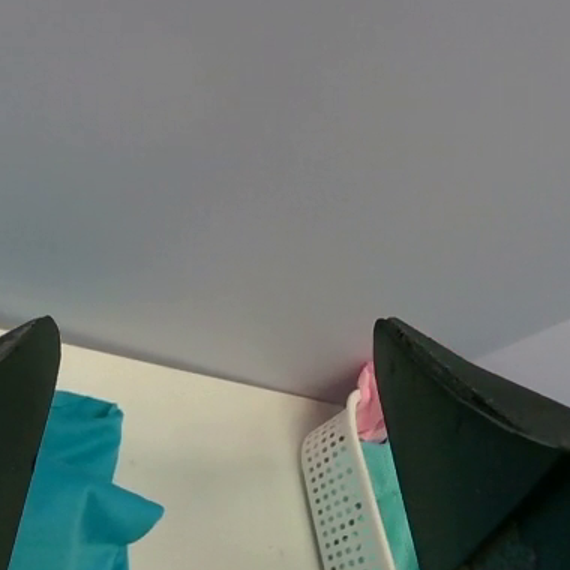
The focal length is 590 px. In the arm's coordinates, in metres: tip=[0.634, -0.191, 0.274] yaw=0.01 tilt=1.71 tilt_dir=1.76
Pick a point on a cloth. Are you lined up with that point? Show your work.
Cloth: at (81, 519)
Spot straight below the gripper: left of the image
Gap right in the image ~ 0.130 m
Gap up in the image ~ 0.078 m
Image right, in the arm's axes = (cos(yaw), sin(yaw)) = (cos(0.01), sin(0.01)) = (1.000, 0.010)
Image up, in the arm's axes = (-sin(yaw), cos(yaw)) = (-0.010, 1.000)
Move = gap right * image right + gap up * image up = 0.130 * (1.000, 0.010) + 0.078 * (-0.010, 1.000) = (0.129, 0.079) m
Goal = tip + move = (0.634, -0.191) + (0.129, 0.079) = (0.763, -0.112) m
Length of the move = sqrt(0.129**2 + 0.079**2) = 0.151 m
Lined up (within 0.02 m)? 0.151 >= 0.02, so no
